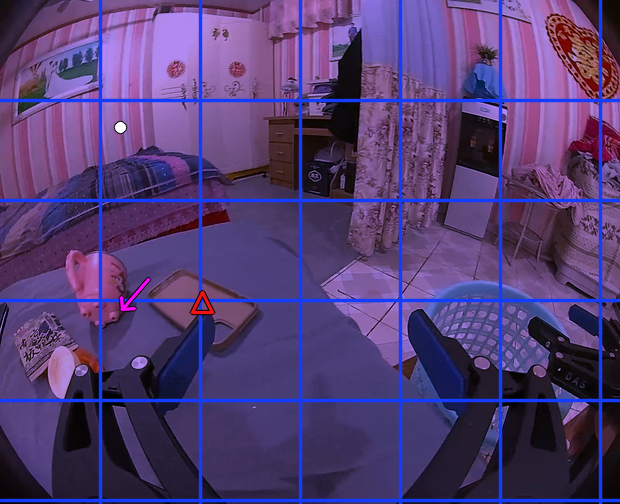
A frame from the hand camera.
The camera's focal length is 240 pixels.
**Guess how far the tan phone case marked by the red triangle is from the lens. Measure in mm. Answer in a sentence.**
Relative to the camera, the tan phone case marked by the red triangle sits at a depth of 260 mm.

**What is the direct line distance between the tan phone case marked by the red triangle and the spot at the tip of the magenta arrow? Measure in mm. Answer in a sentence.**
As the crow flies, the tan phone case marked by the red triangle to the spot at the tip of the magenta arrow is 114 mm.

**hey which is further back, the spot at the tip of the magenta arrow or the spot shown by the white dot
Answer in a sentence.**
Of the two, the spot at the tip of the magenta arrow and the spot shown by the white dot, the farther is the spot shown by the white dot.

